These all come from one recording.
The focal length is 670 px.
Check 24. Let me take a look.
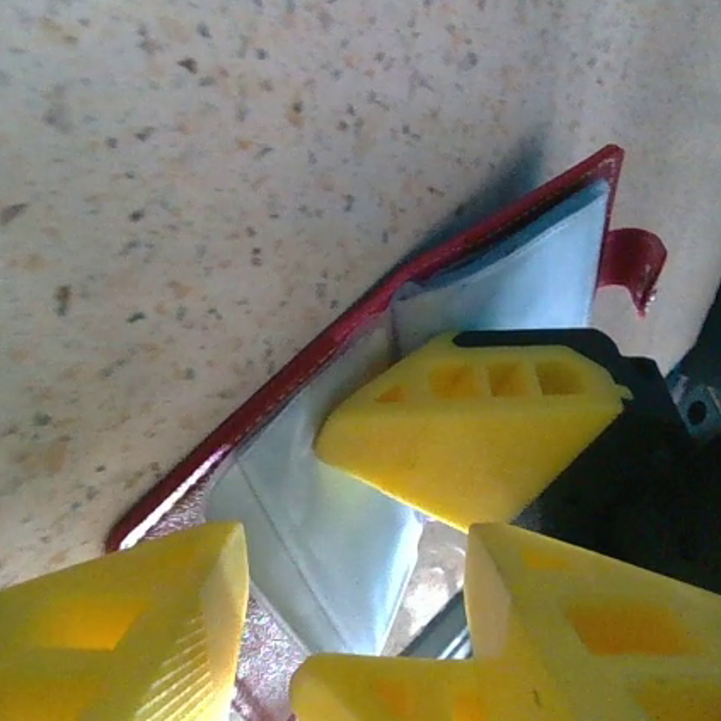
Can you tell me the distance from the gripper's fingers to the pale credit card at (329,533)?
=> About 7.1 cm
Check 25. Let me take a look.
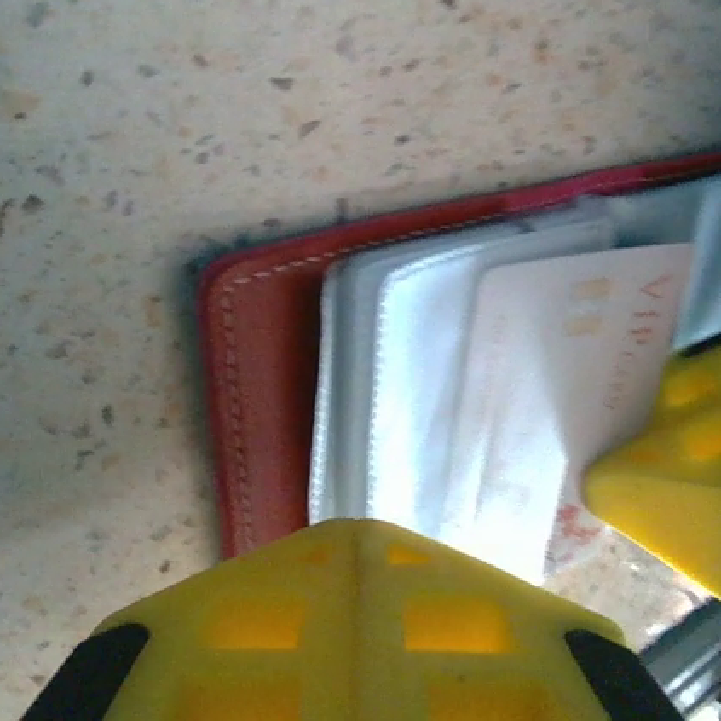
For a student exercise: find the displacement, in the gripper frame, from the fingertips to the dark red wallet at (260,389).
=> Left by 1.5 cm, up by 1.5 cm, forward by 1.9 cm
